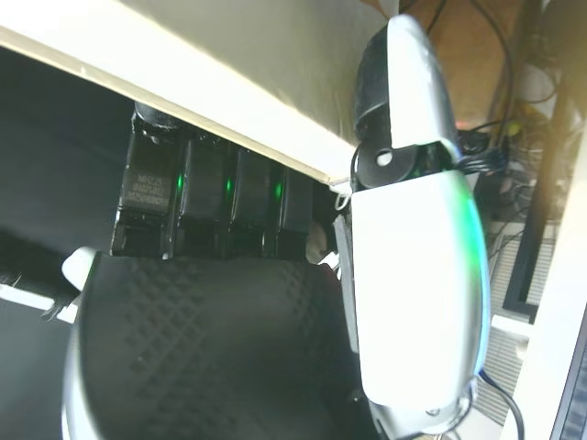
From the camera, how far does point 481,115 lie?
555mm
